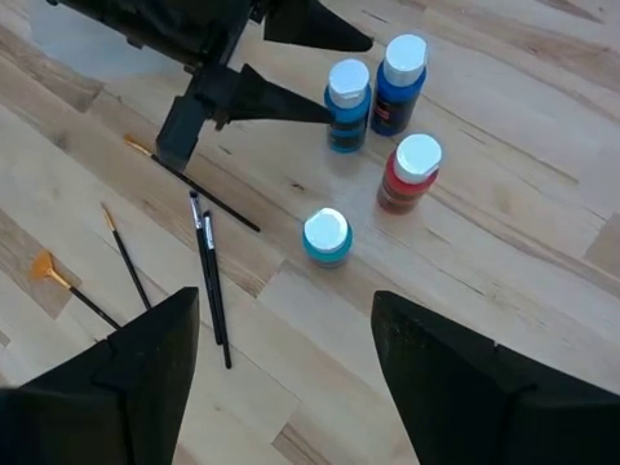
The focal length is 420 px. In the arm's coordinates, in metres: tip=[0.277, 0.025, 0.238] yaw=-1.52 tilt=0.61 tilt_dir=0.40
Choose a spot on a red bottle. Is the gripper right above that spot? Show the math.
Red bottle: pixel (412, 163)
Where the gripper would land: (332, 318)
Error right in the image ≈ 0.057 m
Error up in the image ≈ 0.093 m
Image right, in the arm's axes = (cos(yaw), sin(yaw)) = (cos(-1.52), sin(-1.52)) = (0.051, -0.999)
Image up, in the arm's axes = (-sin(yaw), cos(yaw)) = (0.999, 0.051)
Move = error right × image right + error up × image up = 0.057 × (0.051, -0.999) + 0.093 × (0.999, 0.051) = (0.096, -0.052) m
Target = tip + move = (0.277, 0.025) + (0.096, -0.052) = (0.373, -0.027) m
Length of the move = √(0.096² + (-0.052)²) = 0.109 m
Lined up (within 0.02 m)? 0.109 ≥ 0.02, so no
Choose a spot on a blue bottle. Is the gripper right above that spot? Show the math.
Blue bottle: pixel (346, 96)
Where the gripper would land: (332, 318)
Error right in the image ≈ 0.018 m
Error up in the image ≈ 0.144 m
Image right, in the arm's axes = (cos(yaw), sin(yaw)) = (cos(-1.52), sin(-1.52)) = (0.051, -0.999)
Image up, in the arm's axes = (-sin(yaw), cos(yaw)) = (0.999, 0.051)
Move = error right × image right + error up × image up = 0.018 × (0.051, -0.999) + 0.144 × (0.999, 0.051) = (0.145, -0.011) m
Target = tip + move = (0.277, 0.025) + (0.145, -0.011) = (0.422, 0.014) m
Length of the move = √(0.145² + (-0.011)²) = 0.145 m
Lined up (within 0.02 m)? 0.145 ≥ 0.02, so no
